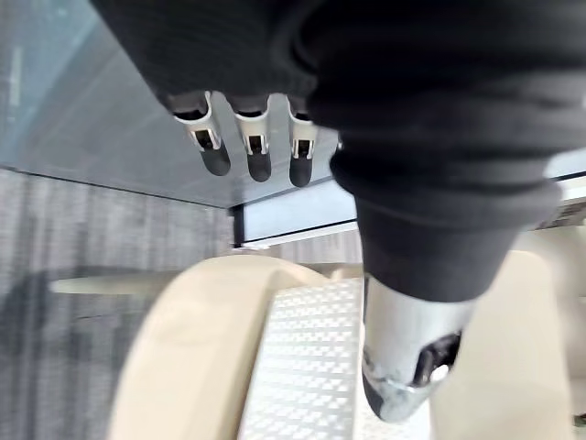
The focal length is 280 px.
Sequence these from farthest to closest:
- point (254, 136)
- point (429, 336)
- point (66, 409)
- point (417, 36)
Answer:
point (66, 409) → point (254, 136) → point (429, 336) → point (417, 36)

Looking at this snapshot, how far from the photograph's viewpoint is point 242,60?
6.8cm

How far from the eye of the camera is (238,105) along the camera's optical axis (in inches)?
5.18

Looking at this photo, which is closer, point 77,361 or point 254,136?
point 254,136

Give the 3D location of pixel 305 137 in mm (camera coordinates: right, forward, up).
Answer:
(3, 153, 51)

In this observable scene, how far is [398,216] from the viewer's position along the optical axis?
0.198ft

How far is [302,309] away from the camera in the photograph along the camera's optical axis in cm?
32.3

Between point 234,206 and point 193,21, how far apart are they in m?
0.906

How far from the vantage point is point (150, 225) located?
80.6 cm

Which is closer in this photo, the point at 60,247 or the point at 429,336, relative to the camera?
the point at 429,336

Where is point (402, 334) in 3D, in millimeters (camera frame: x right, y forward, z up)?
(31, 83, -31)

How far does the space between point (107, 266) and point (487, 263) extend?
0.862 meters

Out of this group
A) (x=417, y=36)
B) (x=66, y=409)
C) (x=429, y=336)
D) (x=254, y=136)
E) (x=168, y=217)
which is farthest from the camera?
(x=168, y=217)

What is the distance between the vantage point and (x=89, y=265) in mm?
701

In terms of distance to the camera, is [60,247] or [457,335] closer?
[457,335]

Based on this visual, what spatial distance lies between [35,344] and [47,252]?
0.200 m

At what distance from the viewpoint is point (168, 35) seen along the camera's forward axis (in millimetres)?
64

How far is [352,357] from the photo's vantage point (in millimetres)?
265

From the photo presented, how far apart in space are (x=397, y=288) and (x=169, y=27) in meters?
0.081

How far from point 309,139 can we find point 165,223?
2.577ft

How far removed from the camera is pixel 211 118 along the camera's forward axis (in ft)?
0.470

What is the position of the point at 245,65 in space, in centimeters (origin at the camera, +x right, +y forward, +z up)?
(-1.3, 6.9, 4.1)

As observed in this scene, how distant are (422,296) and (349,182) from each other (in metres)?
0.033
